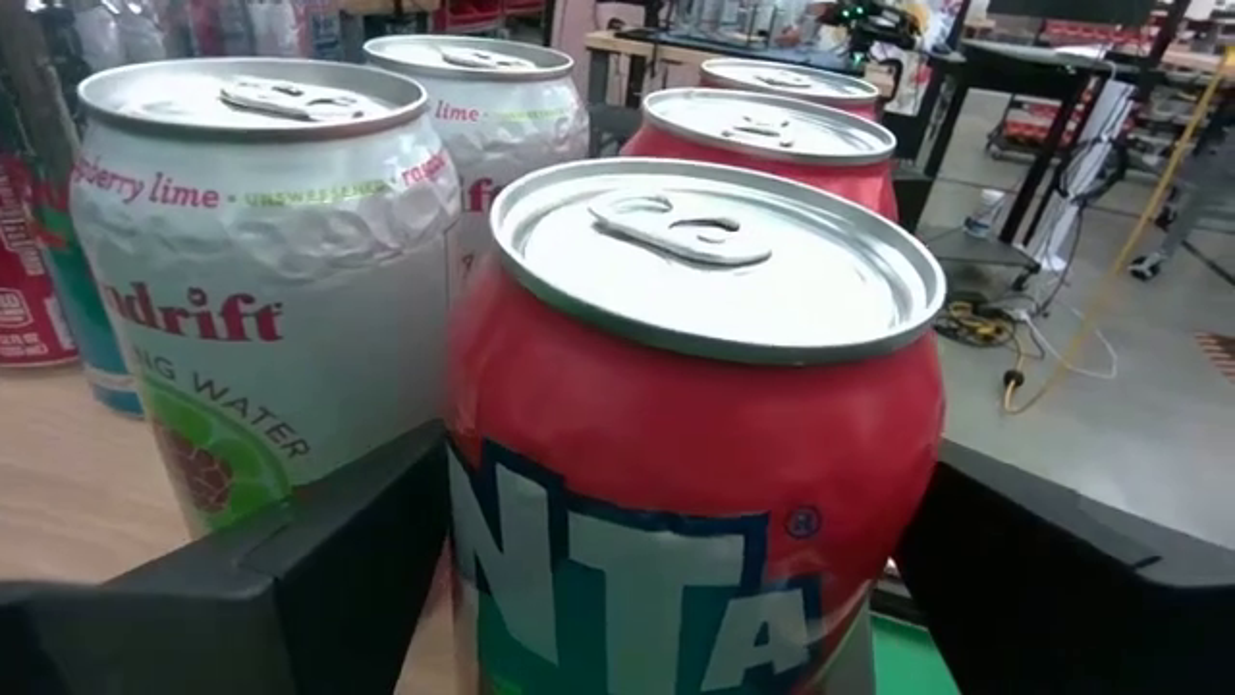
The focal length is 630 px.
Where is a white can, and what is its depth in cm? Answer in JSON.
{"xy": [251, 290], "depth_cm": 9.8}
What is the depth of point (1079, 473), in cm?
181.3
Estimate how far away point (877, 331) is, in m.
0.069
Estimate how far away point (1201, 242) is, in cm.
341.4
